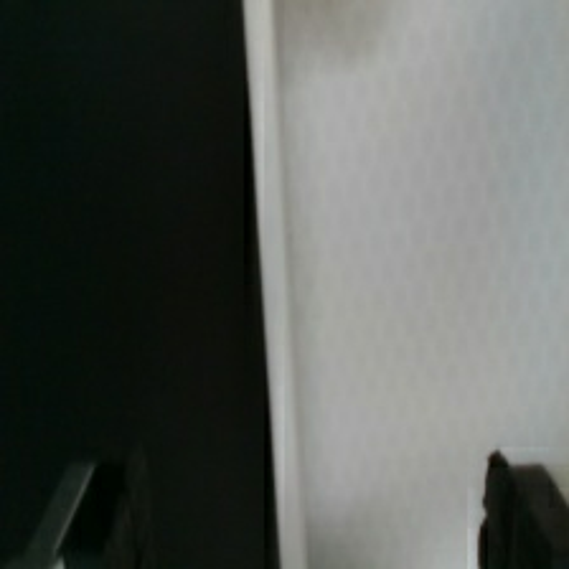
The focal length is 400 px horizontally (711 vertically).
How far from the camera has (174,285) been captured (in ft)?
0.478

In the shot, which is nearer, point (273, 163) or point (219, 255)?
point (273, 163)

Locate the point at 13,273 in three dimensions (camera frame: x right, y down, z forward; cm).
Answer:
(-10.1, -0.1, 14.8)

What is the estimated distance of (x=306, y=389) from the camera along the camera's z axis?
0.477 feet

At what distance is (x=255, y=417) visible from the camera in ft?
0.492

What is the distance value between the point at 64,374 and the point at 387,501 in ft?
0.406

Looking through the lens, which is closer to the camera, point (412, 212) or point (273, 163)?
point (273, 163)

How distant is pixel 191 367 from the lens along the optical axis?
149mm

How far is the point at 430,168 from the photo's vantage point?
0.441ft

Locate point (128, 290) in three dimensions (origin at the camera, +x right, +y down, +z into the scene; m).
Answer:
(-0.058, 0.002, 0.147)

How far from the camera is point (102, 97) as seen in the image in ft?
0.456

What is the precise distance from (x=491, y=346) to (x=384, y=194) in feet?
0.158

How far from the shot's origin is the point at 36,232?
0.478 ft

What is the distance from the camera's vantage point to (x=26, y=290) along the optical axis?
0.149 m

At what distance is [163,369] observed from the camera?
0.492 ft

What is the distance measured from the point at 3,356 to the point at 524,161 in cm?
19.1

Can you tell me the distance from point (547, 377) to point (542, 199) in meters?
0.036

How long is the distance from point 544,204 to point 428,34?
51mm

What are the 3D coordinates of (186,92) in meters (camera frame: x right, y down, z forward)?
(-0.035, -0.036, 0.137)

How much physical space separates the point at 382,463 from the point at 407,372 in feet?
0.070
